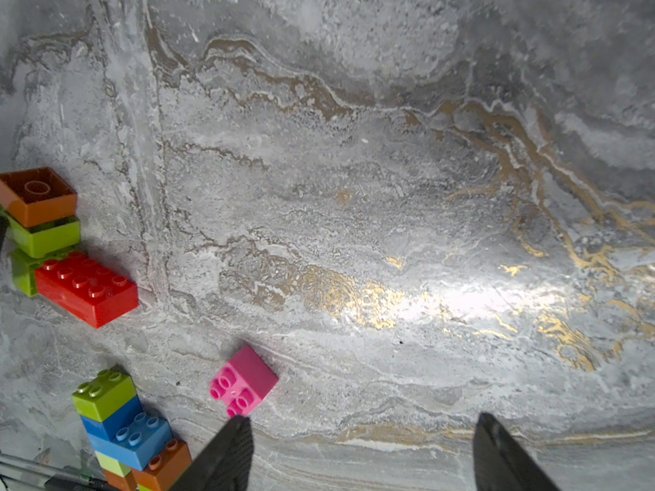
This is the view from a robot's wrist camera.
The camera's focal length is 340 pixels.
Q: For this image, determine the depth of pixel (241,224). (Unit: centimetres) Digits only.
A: 20.4
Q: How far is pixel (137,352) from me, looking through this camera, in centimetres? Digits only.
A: 30.6
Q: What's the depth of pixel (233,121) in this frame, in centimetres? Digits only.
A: 18.3
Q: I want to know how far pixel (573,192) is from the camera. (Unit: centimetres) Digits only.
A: 11.9
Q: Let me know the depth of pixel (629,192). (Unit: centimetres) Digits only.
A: 11.1
